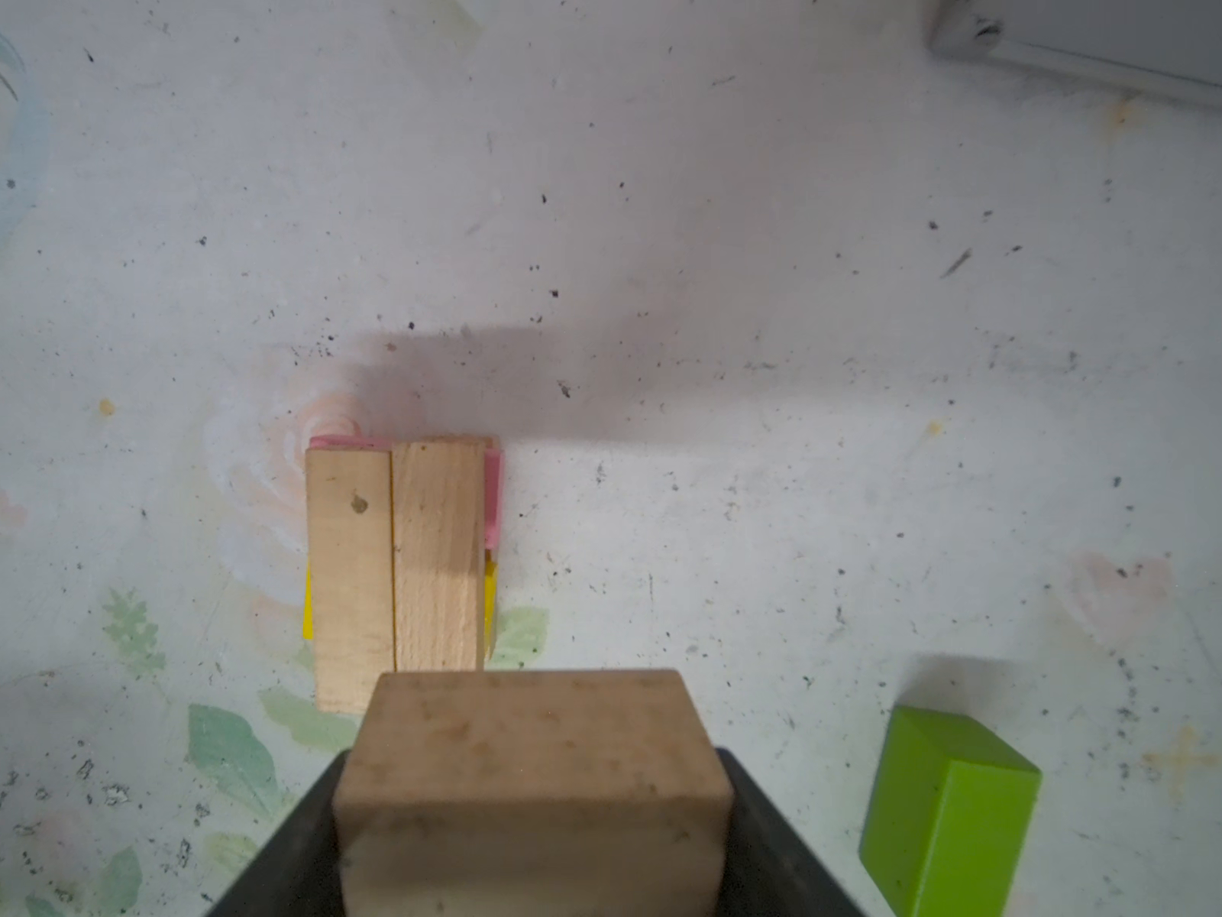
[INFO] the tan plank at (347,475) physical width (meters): 0.024
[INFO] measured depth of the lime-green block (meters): 0.164
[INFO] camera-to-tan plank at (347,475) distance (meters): 0.145
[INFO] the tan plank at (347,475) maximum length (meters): 0.074
